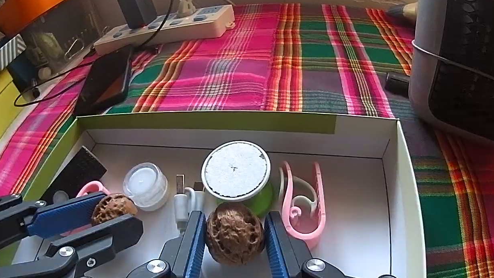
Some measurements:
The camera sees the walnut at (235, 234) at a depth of 10.4 cm.
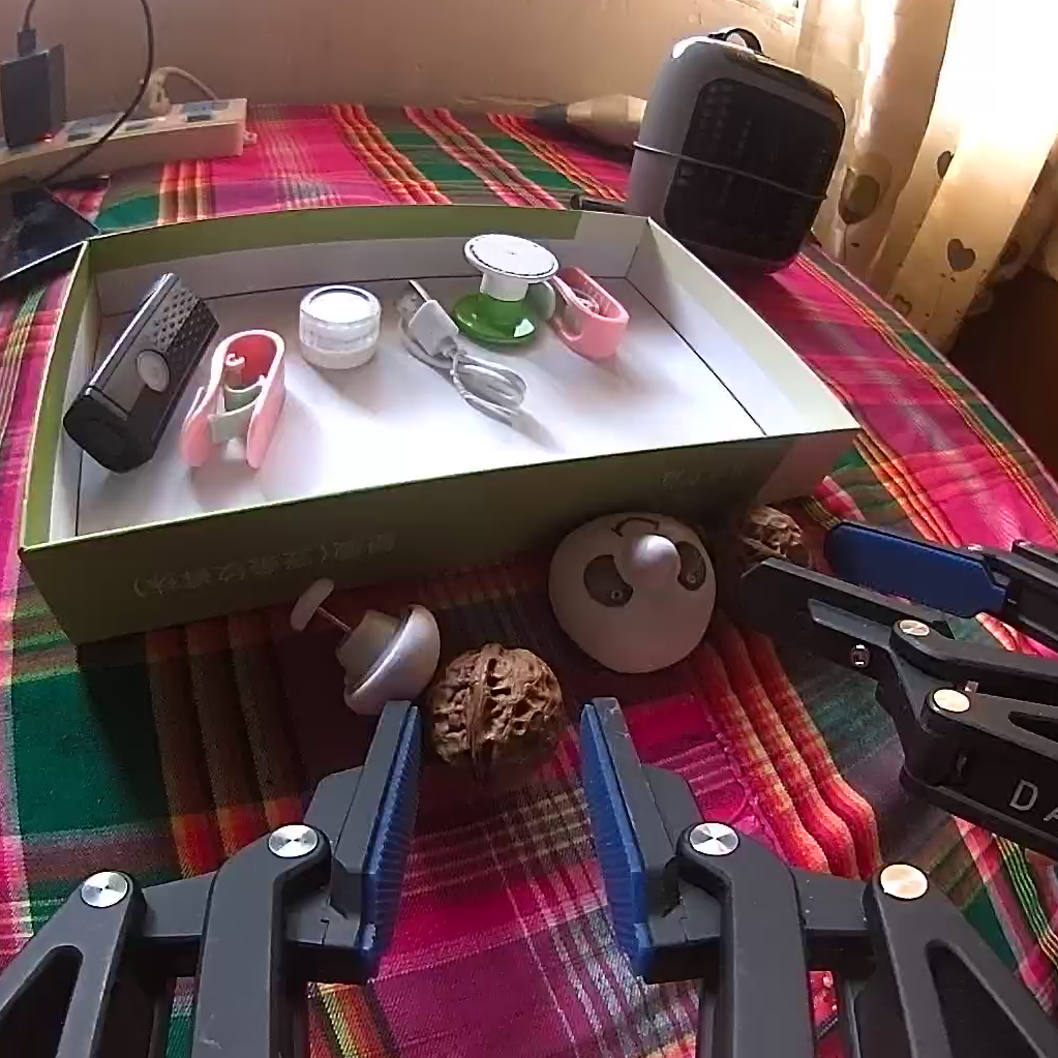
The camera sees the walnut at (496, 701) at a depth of 12.0 cm.
